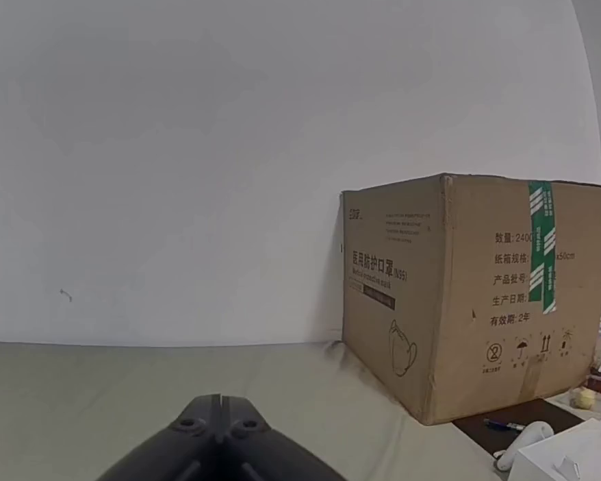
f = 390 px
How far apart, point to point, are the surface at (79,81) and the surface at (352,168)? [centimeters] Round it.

Approx. 96 centimeters

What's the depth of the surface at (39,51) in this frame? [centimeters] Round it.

Approx. 103 centimeters

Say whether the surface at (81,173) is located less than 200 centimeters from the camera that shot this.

Yes

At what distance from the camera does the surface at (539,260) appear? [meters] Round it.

Approx. 0.76 meters

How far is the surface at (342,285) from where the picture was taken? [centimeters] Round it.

Approx. 132 centimeters

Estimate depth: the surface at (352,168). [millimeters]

Approx. 1298 millimeters

